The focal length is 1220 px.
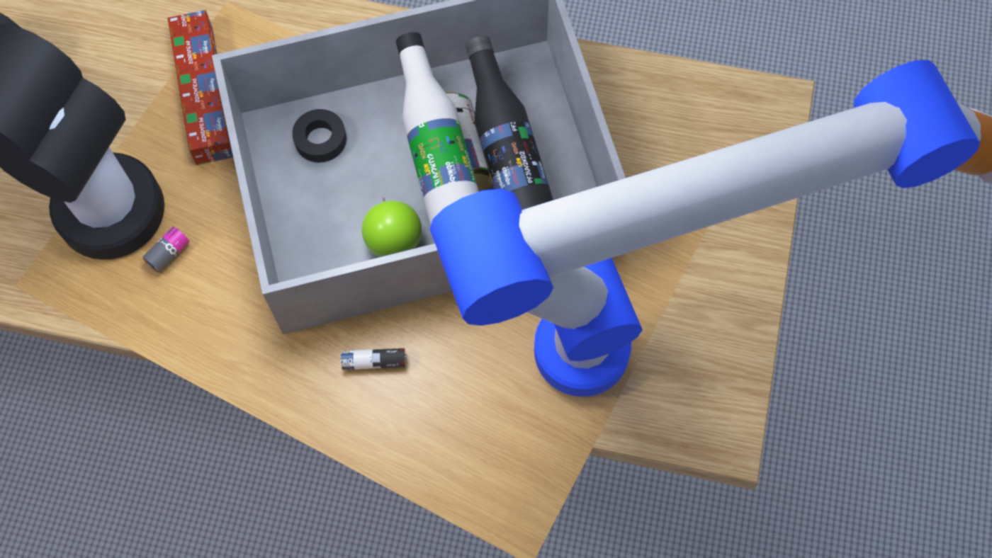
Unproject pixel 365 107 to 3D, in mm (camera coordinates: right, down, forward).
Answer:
(-157, -208, 1474)

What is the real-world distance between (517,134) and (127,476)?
105.3 centimetres

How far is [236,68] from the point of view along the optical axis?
1.388 metres

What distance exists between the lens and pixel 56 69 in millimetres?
1193

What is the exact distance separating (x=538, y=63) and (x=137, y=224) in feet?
1.685

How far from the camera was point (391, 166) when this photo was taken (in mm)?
1442

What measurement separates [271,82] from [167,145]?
0.151 meters

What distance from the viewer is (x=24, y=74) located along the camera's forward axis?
3.849 ft

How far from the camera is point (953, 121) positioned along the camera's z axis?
1.076 m

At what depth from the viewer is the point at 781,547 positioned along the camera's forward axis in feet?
6.457

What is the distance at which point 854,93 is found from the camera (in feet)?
7.527

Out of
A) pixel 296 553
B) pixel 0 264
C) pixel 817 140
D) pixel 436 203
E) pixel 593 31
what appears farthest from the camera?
pixel 593 31

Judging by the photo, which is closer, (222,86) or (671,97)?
(222,86)

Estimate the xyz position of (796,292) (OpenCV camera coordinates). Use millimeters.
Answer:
(527, 24, 2140)

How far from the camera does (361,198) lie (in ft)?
4.680

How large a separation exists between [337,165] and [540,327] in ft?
1.062

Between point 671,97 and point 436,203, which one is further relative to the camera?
point 671,97
